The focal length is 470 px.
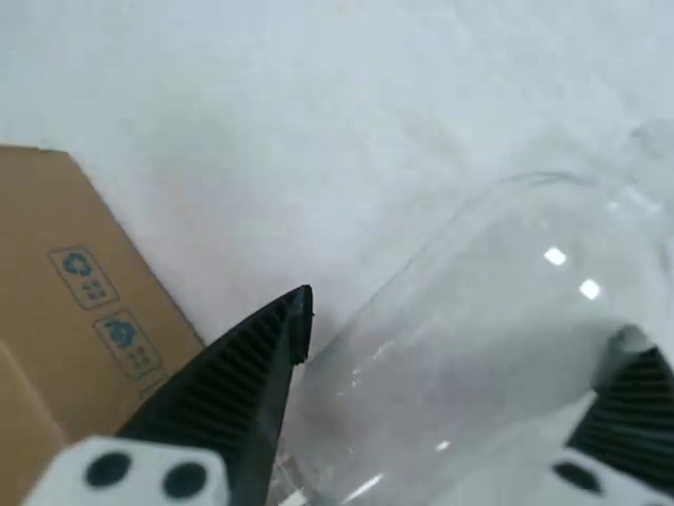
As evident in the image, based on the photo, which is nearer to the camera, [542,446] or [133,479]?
[133,479]

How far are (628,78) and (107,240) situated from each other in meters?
0.15

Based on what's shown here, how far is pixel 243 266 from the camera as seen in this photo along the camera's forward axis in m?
0.15

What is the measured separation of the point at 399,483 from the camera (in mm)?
139

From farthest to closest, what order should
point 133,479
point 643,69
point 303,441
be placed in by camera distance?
1. point 303,441
2. point 643,69
3. point 133,479

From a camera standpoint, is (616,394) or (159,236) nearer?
(616,394)

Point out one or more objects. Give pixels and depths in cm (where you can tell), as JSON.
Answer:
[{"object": "cardboard box", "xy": [63, 317], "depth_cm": 11.7}, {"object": "clear bottle", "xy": [495, 317]}]

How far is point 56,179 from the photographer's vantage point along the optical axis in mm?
144

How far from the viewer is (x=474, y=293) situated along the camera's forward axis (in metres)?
0.12

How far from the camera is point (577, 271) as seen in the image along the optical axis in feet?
0.37

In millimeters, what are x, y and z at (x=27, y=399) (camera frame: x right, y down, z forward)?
(-68, 31, 101)

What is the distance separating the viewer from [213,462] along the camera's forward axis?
74 mm

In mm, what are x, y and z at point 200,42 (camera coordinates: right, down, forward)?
(-43, -62, 140)

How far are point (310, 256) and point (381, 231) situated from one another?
2.4 centimetres

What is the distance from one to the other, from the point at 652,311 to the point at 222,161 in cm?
12.1

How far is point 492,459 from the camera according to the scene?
12.8 centimetres

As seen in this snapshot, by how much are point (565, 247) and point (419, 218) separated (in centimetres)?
3.6

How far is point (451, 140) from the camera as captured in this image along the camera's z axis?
0.399 ft
